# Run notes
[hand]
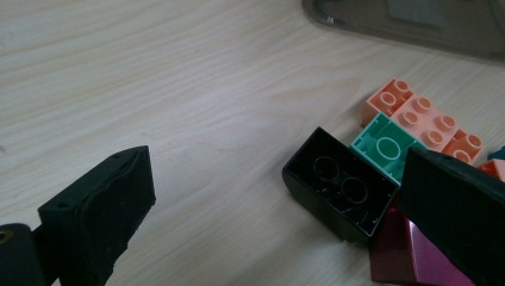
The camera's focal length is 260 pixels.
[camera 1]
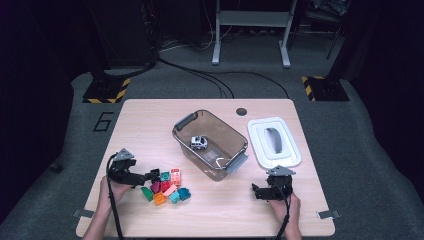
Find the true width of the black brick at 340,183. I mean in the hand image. Probably around 1.9 inches.
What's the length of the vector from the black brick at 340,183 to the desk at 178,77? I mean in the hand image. It's about 4.6 inches.
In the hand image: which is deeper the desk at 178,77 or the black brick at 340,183 The desk is the farther one.
